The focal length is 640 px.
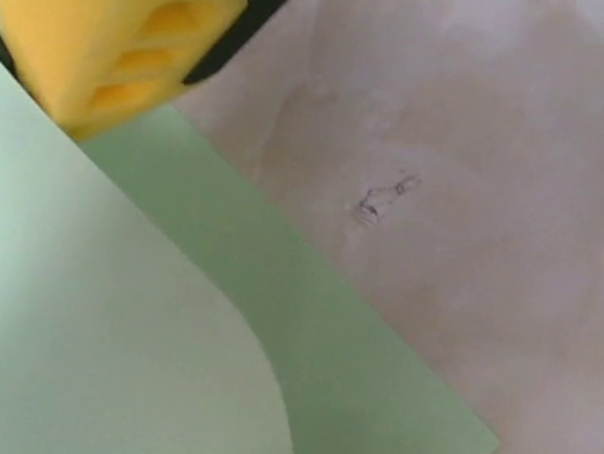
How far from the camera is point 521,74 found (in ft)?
0.407

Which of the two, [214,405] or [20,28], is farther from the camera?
[214,405]

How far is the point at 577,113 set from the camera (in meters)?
0.120

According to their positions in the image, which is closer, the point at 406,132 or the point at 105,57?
the point at 105,57

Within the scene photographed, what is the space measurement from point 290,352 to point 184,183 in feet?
0.149

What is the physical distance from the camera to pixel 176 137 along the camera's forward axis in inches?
5.80

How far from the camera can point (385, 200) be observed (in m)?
0.129

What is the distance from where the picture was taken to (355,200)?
0.131m

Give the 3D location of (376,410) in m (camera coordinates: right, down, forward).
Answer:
(0.014, 0.036, 0.123)

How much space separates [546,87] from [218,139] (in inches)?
2.66

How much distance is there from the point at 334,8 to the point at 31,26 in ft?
0.214

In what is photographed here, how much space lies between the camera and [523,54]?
0.409 ft

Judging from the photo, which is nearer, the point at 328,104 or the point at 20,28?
the point at 20,28

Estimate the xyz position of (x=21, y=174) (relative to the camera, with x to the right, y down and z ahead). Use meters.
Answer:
(-0.067, -0.012, 0.152)

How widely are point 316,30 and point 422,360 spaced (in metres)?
0.072

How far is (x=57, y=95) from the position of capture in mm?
97

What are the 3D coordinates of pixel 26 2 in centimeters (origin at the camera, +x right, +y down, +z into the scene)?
(-4.2, -3.4, 9.7)

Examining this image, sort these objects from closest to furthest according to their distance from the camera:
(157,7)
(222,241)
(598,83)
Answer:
1. (157,7)
2. (598,83)
3. (222,241)

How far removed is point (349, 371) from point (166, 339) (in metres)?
0.040

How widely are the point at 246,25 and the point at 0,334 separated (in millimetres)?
104

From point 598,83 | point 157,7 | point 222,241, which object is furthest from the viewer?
point 222,241

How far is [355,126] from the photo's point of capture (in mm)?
133

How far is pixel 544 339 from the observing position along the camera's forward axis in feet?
0.378
